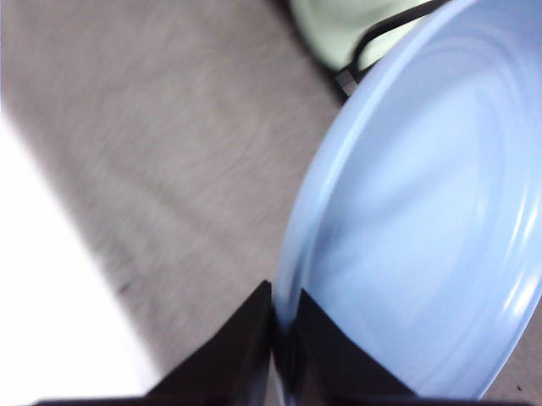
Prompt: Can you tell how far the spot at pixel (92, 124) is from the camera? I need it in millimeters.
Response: 301mm, roughly.

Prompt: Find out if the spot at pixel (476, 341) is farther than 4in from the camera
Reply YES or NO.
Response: YES

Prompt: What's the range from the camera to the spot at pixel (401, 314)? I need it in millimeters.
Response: Somewhere near 161mm.

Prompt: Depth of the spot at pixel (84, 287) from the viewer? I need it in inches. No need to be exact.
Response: Depth: 11in.

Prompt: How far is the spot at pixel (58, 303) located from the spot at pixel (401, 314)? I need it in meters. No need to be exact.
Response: Roughly 0.23m.

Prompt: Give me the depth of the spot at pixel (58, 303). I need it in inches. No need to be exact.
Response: The depth is 10in.

